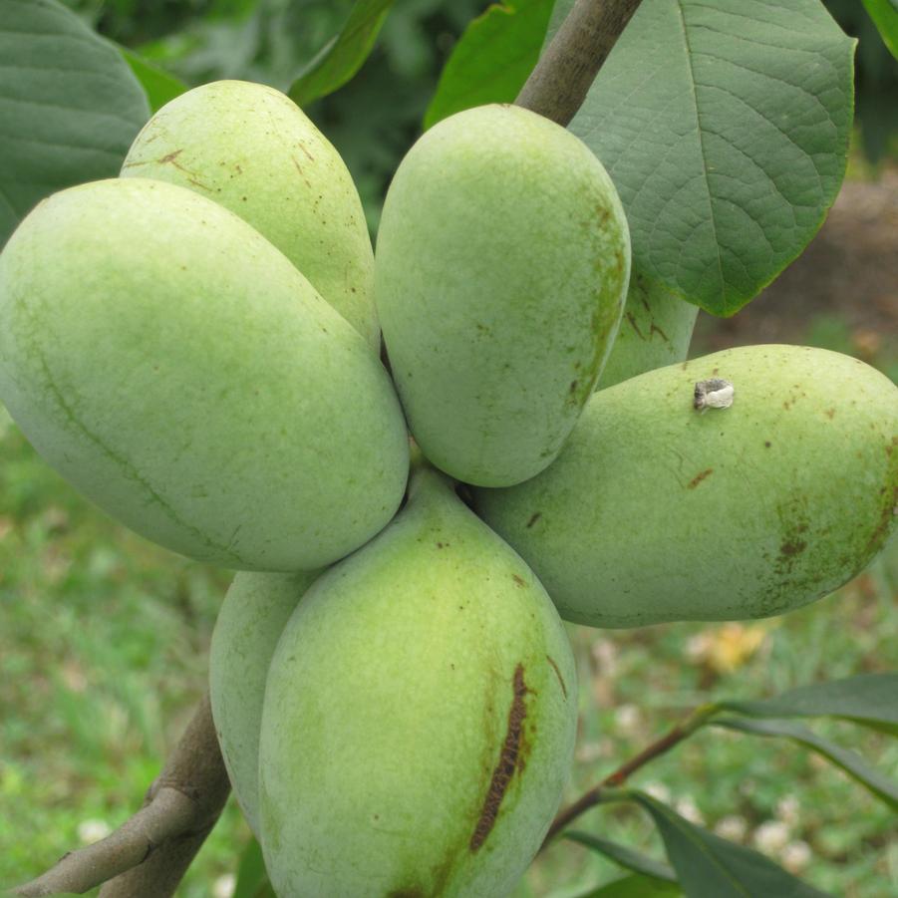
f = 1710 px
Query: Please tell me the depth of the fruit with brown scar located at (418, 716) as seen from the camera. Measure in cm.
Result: 34.9 centimeters
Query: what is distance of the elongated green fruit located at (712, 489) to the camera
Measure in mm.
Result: 372 millimeters
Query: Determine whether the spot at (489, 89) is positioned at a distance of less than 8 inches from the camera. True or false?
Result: False
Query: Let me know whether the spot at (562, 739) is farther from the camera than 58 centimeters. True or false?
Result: False
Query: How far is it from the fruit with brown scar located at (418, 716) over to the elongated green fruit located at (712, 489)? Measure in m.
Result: 0.081 meters
